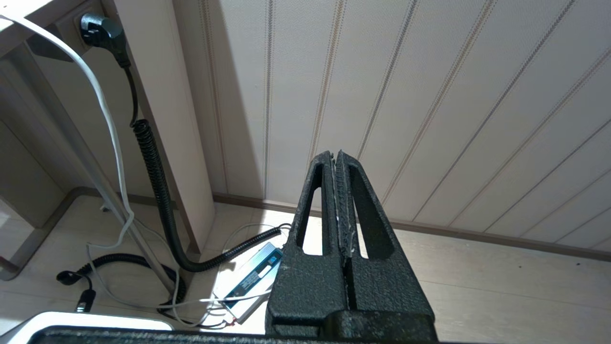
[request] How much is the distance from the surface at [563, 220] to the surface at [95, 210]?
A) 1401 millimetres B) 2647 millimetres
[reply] A
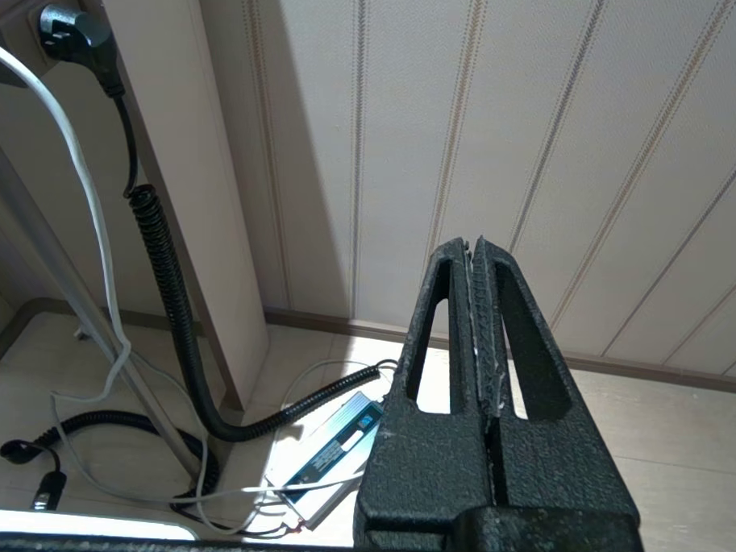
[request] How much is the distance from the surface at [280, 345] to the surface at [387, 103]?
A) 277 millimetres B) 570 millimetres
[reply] B
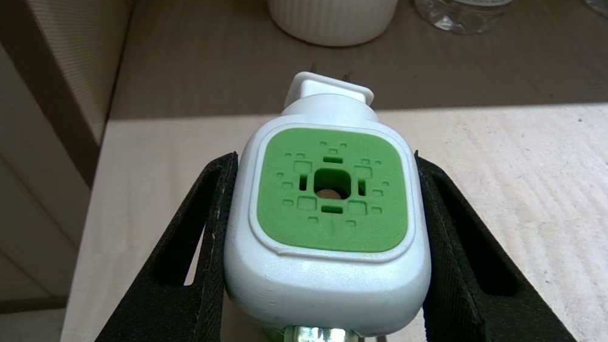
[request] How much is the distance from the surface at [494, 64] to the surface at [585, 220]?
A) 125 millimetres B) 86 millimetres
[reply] A
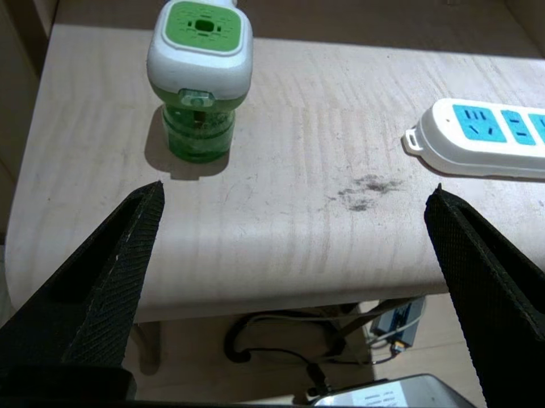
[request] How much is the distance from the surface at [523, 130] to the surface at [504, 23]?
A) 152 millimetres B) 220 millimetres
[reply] B
